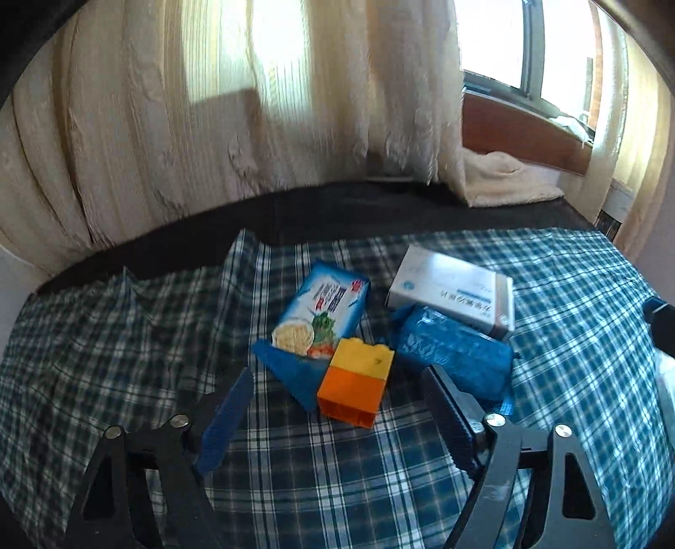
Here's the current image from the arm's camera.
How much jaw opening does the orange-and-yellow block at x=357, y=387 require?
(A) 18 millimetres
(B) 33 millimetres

B

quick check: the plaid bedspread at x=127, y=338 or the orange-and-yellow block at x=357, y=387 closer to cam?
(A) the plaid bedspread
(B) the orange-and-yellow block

B

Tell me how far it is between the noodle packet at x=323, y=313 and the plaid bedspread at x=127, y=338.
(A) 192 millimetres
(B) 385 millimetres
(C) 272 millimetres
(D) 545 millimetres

A

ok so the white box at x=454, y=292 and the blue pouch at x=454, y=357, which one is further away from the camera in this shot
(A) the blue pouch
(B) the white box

B

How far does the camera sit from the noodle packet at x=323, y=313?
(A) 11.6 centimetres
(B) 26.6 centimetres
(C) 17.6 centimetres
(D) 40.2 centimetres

C

